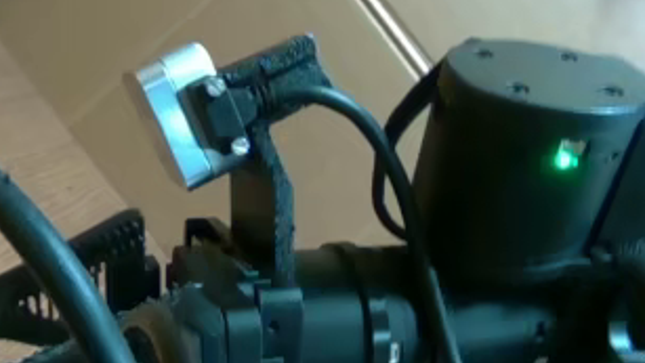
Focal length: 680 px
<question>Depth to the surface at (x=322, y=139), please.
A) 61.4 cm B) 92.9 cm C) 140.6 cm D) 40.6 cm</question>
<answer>B)</answer>
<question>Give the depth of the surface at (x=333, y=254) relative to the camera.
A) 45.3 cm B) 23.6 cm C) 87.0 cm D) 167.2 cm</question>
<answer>B)</answer>
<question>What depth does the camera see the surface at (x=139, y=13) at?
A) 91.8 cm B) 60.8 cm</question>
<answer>A)</answer>
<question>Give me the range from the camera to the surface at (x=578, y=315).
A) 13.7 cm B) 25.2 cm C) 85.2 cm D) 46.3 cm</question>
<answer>B)</answer>
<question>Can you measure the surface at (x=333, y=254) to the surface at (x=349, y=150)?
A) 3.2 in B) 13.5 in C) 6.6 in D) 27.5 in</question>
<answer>D)</answer>
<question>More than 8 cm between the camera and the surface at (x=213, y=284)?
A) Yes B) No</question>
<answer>A)</answer>
